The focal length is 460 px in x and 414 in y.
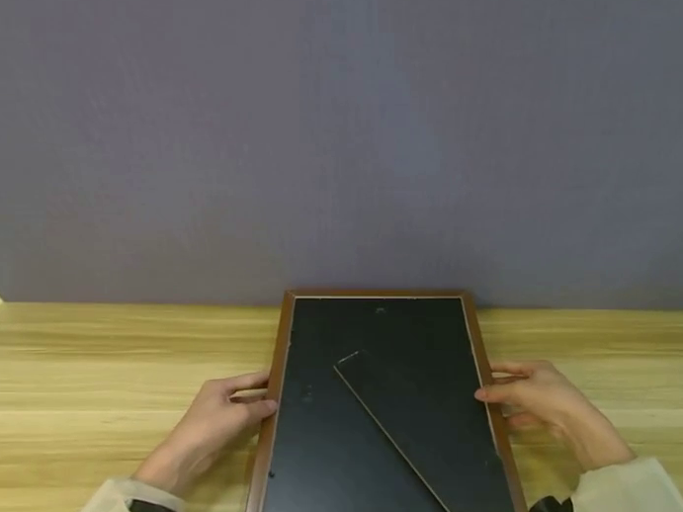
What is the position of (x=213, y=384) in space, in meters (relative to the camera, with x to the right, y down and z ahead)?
(-0.118, 0.134, 0.433)

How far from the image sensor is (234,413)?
1.311 ft

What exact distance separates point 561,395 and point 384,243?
0.26 metres

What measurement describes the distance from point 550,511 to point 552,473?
0.09 meters

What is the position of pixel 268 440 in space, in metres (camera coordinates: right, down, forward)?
(-0.067, 0.191, 0.421)

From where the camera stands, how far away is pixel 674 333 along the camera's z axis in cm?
58.1

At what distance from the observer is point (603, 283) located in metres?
0.58

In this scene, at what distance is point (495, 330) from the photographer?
578 millimetres

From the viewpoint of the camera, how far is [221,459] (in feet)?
1.46

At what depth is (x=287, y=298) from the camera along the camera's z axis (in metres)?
0.59

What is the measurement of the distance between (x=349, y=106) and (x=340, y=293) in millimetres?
261

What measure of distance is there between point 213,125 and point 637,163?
417 millimetres

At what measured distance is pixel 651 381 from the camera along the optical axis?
51.4 centimetres

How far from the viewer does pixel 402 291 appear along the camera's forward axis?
582 millimetres

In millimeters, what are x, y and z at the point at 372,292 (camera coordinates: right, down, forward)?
(40, 52, 589)

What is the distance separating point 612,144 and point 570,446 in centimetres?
31.9

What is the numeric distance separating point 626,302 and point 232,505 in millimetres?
563

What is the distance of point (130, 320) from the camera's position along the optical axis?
0.63 m
